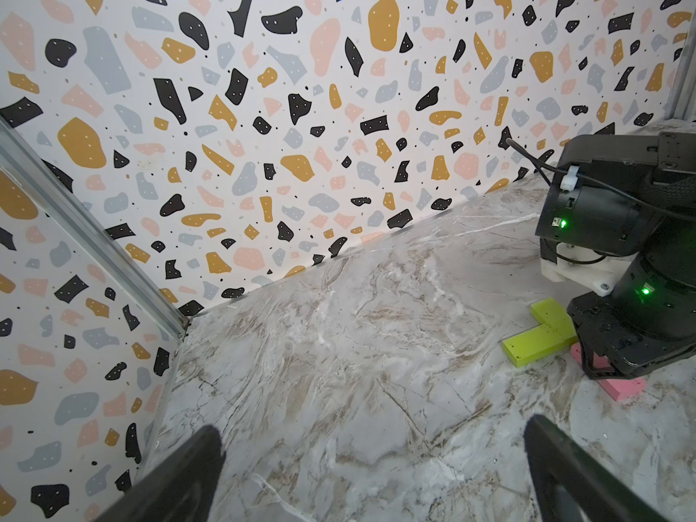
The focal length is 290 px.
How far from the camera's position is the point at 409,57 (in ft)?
1.592

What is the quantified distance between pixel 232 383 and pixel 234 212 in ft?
0.911

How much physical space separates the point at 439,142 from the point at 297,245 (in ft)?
1.116

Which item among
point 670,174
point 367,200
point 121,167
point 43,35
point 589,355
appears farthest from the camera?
point 367,200

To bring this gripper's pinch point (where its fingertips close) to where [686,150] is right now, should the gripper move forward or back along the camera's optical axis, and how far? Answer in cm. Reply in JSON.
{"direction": "forward", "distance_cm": 6.6}

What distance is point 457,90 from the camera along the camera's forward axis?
0.527 m

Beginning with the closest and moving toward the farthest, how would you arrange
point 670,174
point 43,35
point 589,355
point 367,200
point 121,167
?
1. point 670,174
2. point 589,355
3. point 43,35
4. point 121,167
5. point 367,200

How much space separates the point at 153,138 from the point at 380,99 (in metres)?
0.363

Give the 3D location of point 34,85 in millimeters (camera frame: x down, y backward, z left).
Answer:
(-212, -408, 404)

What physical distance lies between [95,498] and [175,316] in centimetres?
29.7

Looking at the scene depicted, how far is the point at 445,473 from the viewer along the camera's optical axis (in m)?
0.270

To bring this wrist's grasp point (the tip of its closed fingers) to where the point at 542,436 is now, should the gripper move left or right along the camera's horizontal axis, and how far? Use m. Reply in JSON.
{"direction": "right", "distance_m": 0.049}

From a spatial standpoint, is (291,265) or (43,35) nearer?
(43,35)

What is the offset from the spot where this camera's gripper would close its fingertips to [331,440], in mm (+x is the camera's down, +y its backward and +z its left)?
(139, -237, 23)

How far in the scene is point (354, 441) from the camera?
0.320 meters

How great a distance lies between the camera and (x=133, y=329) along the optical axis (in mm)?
529

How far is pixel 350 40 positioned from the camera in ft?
1.498

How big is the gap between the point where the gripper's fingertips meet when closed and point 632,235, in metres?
0.205

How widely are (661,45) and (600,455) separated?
749mm

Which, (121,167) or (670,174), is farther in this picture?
(121,167)

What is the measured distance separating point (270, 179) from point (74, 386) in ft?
1.288

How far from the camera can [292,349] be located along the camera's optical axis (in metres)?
0.454

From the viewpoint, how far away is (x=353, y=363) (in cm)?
39.8

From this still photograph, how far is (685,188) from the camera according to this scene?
150 millimetres

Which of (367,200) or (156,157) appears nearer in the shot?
(156,157)

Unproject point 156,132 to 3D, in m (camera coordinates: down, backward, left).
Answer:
(-0.180, -0.463, 0.287)

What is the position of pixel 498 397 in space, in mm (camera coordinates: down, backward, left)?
(140, -305, -165)
